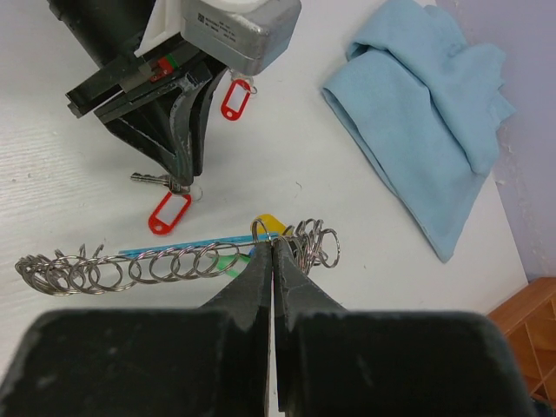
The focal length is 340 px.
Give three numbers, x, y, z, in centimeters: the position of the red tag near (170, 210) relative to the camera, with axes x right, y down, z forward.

-9.6, 0.1, 30.2

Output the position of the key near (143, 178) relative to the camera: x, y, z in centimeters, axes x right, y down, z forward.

-11.6, -2.7, 29.3

